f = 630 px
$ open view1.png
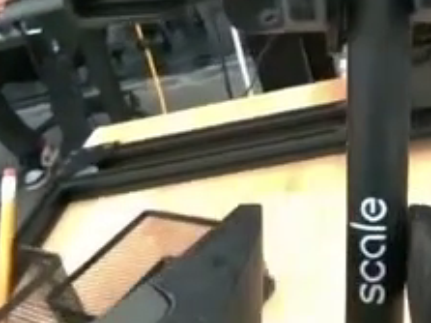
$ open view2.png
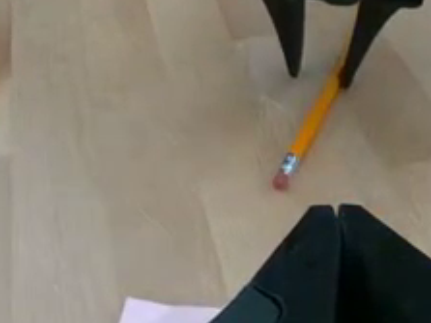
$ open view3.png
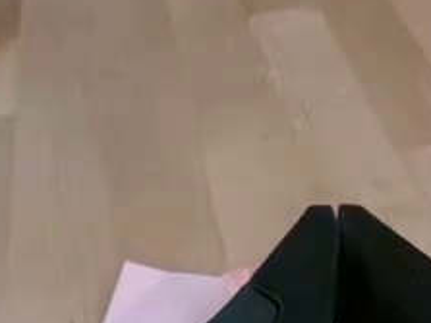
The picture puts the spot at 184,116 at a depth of 333 millimetres.
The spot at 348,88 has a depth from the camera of 342 millimetres.
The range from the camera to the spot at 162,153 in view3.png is 316 millimetres.
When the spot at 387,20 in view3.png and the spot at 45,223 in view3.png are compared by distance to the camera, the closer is the spot at 45,223 in view3.png.
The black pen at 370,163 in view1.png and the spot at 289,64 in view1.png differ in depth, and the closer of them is the black pen at 370,163 in view1.png.
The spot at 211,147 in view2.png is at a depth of 338 millimetres.
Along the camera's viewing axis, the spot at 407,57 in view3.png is 357 millimetres out.
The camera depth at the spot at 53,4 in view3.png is 407 millimetres.
